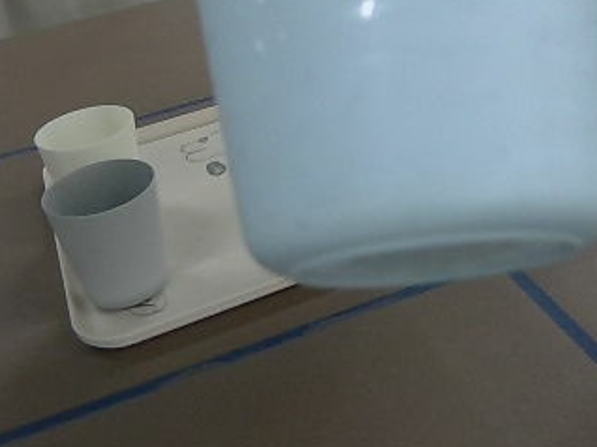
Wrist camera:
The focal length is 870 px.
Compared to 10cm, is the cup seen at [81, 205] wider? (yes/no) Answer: No
